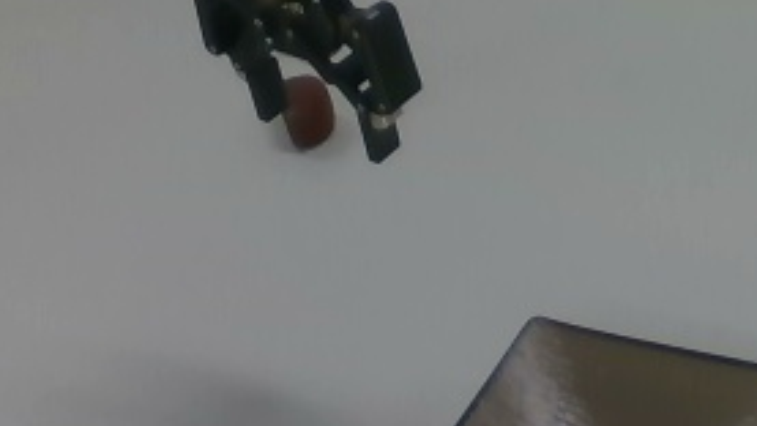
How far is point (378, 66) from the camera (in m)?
0.906
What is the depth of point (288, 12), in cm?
92.8
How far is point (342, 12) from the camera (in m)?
0.912
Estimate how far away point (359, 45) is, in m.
0.902
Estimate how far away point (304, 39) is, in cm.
92.3
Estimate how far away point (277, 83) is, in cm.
101.1
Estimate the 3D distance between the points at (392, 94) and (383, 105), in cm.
0.8
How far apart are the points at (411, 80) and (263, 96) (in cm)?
12.4
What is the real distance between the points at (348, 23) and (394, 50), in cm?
2.9
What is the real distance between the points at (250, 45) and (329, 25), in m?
0.071
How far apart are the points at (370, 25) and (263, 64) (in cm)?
12.9
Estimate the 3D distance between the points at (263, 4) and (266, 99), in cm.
12.3
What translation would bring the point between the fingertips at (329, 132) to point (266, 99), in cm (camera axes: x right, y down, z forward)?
-4.0, -1.9, 1.3
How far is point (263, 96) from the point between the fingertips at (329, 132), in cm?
4.8
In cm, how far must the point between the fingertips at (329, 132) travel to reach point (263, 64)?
5.8
